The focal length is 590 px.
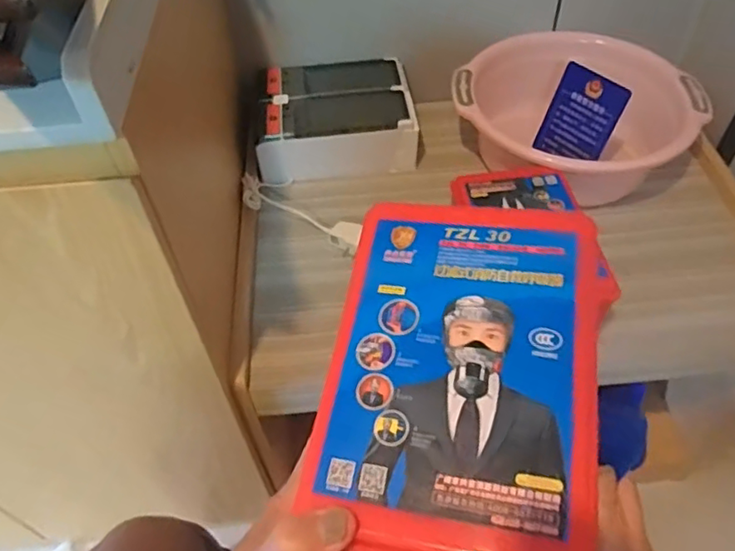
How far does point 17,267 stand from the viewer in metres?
0.462

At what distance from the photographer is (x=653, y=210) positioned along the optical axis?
0.810 meters

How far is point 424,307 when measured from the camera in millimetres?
317

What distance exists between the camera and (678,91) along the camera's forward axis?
0.802m

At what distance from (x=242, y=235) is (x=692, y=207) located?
0.617 meters

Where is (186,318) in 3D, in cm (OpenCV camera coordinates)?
(-16.4, 3.8, 53.0)

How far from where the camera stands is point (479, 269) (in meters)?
0.324

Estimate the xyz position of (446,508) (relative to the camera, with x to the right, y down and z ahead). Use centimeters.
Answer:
(3.5, 10.4, 26.7)

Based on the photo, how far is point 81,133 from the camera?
35.0cm

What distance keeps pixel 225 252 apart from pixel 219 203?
0.204ft

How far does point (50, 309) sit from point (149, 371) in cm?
11.5

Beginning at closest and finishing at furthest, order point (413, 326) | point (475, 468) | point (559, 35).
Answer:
1. point (475, 468)
2. point (413, 326)
3. point (559, 35)

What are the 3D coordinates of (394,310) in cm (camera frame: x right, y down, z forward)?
(1.4, 1.8, 32.0)

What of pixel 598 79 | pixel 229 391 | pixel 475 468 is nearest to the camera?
pixel 475 468

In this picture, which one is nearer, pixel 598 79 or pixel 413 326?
pixel 413 326

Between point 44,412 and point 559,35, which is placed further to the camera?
point 559,35

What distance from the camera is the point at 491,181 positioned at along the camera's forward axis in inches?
27.39

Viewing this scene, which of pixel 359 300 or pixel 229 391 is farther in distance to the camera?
pixel 229 391

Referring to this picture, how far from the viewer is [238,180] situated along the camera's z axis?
0.789 metres

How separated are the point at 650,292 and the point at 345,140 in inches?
17.65

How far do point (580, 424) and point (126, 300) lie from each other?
0.384 metres

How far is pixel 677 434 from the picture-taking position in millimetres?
1004

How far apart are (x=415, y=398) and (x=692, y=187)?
2.350 feet
